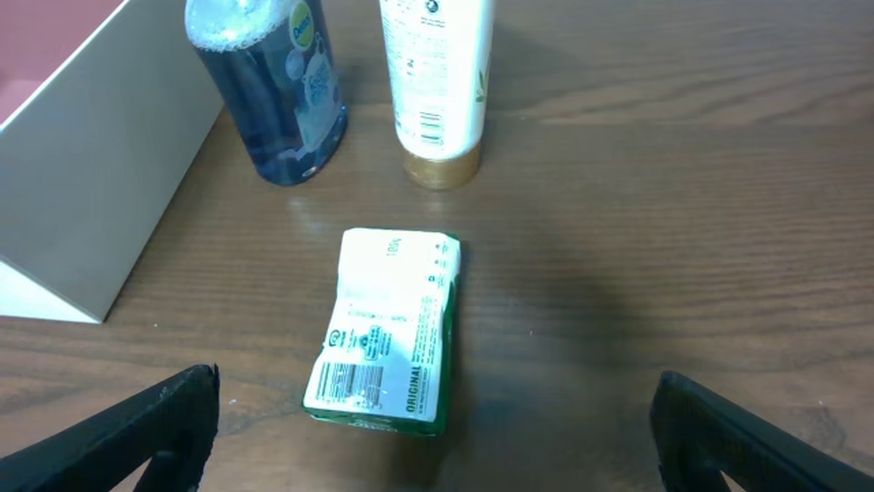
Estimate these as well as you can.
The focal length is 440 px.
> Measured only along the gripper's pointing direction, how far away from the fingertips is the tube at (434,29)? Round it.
The tube at (434,29): 13 cm.
